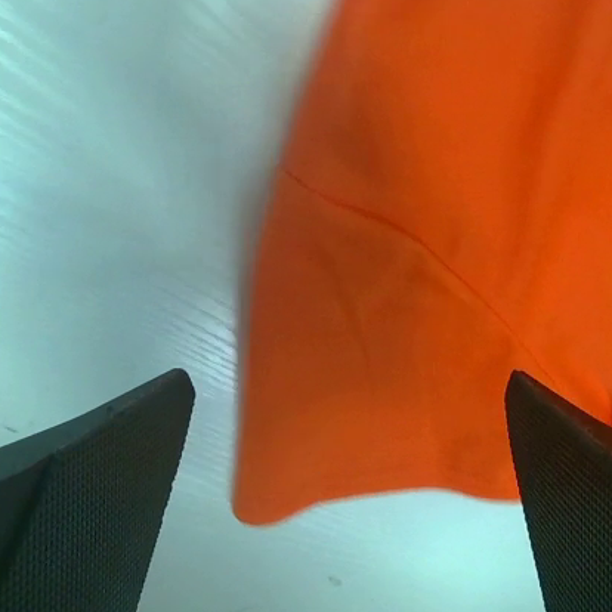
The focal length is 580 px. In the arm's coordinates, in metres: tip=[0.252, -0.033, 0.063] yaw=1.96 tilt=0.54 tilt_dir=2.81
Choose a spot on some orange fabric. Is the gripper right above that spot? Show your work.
Orange fabric: pixel (561, 169)
Spot straight below the gripper: (294, 299)
Gap right in the picture ~ 0.096 m
Gap up in the picture ~ 0.035 m
Picture right, in the arm's axes = (cos(yaw), sin(yaw)) = (cos(1.96), sin(1.96)) = (-0.379, 0.925)
Picture up, in the arm's axes = (-sin(yaw), cos(yaw)) = (-0.925, -0.379)
Move = gap right * picture right + gap up * picture up = 0.096 * (-0.379, 0.925) + 0.035 * (-0.925, -0.379) = (-0.069, 0.076) m
New position = tip + move = (0.252, -0.033) + (-0.069, 0.076) = (0.183, 0.043) m
Length of the move = sqrt((-0.069)**2 + 0.076**2) = 0.103 m
Lined up (within 0.02 m)? 0.103 >= 0.02, so no
